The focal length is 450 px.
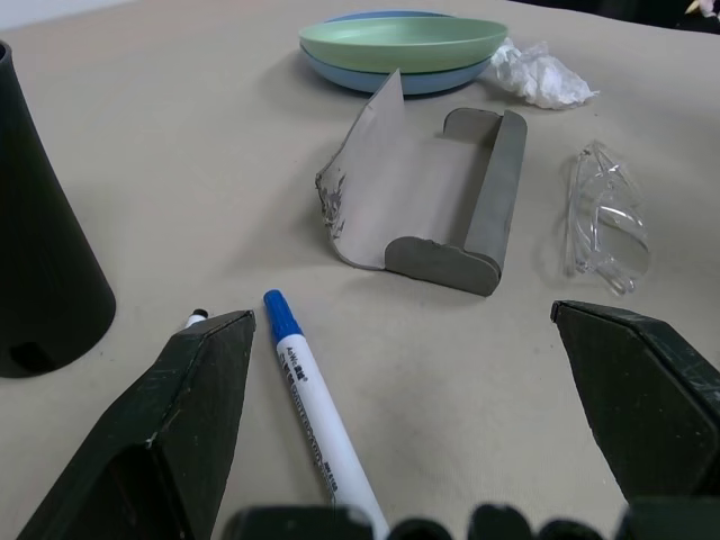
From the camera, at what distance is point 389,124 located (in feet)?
0.81

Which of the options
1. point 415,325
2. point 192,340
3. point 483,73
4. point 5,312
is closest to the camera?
point 192,340

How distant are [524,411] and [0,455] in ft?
0.55

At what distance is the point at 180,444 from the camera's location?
0.203 feet

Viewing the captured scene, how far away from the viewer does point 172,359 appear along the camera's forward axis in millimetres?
71

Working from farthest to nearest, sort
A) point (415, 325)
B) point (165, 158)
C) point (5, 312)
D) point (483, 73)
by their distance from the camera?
point (483, 73) → point (165, 158) → point (415, 325) → point (5, 312)

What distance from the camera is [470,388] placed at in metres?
0.15

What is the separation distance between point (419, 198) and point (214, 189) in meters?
0.11

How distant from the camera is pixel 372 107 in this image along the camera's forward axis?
218 mm

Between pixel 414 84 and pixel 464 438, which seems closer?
pixel 464 438

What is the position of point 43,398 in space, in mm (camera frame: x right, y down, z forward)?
(-108, 43, 149)

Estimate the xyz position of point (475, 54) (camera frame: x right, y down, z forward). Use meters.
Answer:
(0.082, -0.155, 0.314)

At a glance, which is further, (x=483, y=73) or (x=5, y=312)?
(x=483, y=73)

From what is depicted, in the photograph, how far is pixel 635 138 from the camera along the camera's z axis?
0.961 ft

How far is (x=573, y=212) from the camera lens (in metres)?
0.23

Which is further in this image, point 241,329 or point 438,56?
point 438,56

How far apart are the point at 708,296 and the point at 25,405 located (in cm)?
27.1

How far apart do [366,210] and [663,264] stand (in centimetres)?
14.2

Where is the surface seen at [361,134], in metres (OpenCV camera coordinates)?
(0.001, -0.064, 0.206)

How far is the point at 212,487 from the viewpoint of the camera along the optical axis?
7.1 centimetres

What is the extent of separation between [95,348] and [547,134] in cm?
28.6

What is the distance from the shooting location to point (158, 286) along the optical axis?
7.43 inches
